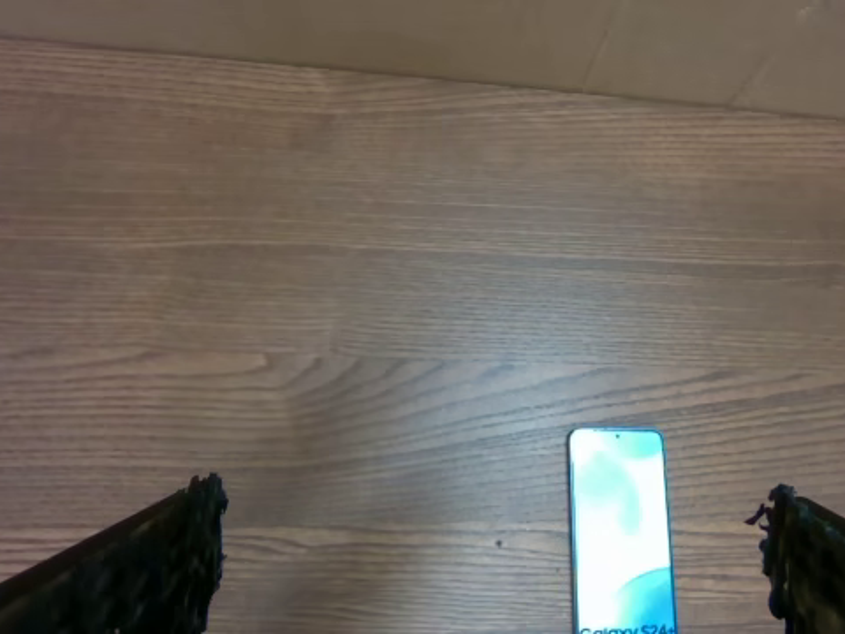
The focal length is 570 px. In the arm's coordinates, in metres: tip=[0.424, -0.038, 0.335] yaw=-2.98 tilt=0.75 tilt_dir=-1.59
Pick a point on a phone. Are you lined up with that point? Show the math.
Phone: pixel (617, 457)
Where the gripper would land if it went straight down: (421, 489)
Gap right in the picture: about 0.147 m
Gap up in the picture: about 0.025 m
Picture right, in the arm's axes = (cos(yaw), sin(yaw)) = (cos(-2.98), sin(-2.98)) = (-0.987, -0.161)
Picture up, in the arm's axes = (-sin(yaw), cos(yaw)) = (0.161, -0.987)
Move = gap right * picture right + gap up * picture up = 0.147 * (-0.987, -0.161) + 0.025 * (0.161, -0.987) = (-0.141, -0.048) m
New position = tip + move = (0.424, -0.038) + (-0.141, -0.048) = (0.283, -0.086) m
Distance to move = sqrt((-0.141)^2 + (-0.048)^2) = 0.149 m
Lined up (within 0.02 m)? 0.149 >= 0.02, so no
